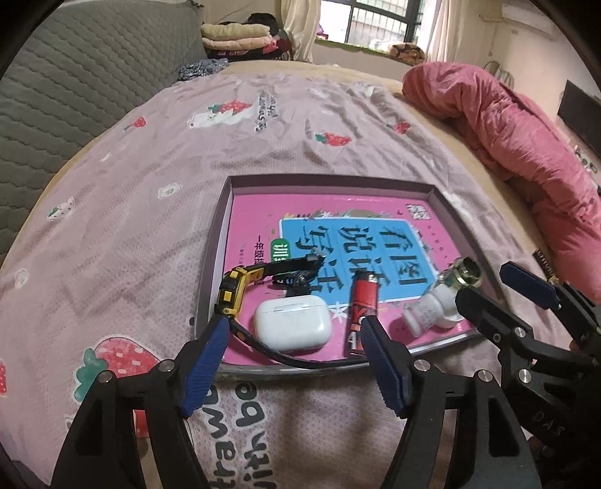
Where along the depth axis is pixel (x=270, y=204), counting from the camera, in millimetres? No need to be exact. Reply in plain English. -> Its depth is about 280 millimetres.
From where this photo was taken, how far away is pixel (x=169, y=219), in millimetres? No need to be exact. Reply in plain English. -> Roughly 248 millimetres.
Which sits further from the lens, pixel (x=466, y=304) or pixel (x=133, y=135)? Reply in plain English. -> Pixel (x=133, y=135) lies farther out.
